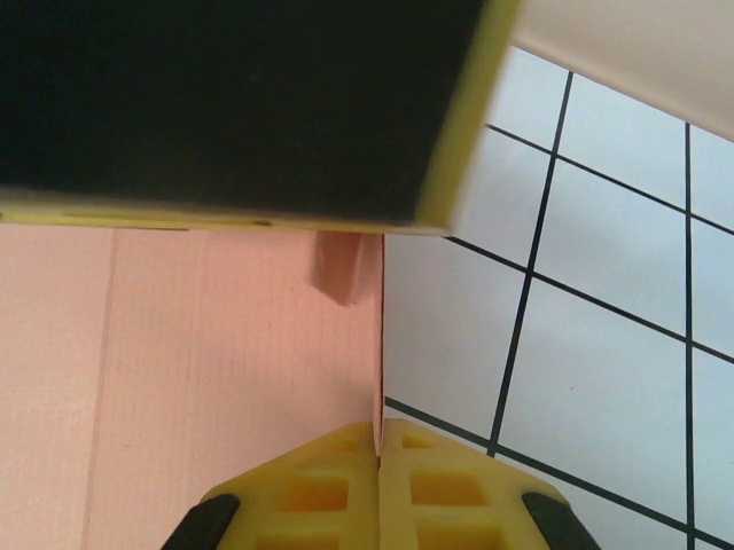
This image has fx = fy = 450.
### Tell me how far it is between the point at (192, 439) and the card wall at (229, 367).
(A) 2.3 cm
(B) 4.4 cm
(A) 2.3 cm

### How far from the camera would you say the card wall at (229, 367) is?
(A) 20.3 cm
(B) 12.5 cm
(B) 12.5 cm

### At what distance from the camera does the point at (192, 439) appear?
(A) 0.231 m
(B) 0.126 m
(B) 0.126 m

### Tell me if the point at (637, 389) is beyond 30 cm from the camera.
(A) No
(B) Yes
(A) No

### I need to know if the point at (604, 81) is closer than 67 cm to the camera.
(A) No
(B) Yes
(B) Yes

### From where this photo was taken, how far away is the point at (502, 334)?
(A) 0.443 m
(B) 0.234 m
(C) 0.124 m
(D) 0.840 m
(B) 0.234 m

